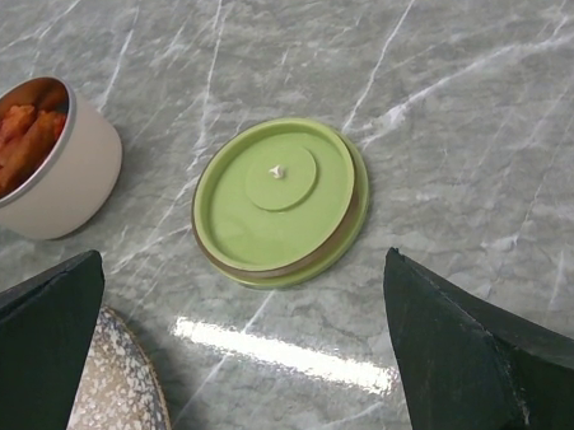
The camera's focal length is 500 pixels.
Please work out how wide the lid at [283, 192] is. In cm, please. Roughly 11 centimetres
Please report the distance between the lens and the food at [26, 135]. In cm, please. Roughly 37 centimetres
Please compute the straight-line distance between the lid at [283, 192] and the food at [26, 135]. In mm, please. Roughly 205 millimetres
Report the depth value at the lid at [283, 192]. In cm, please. Roughly 30 centimetres
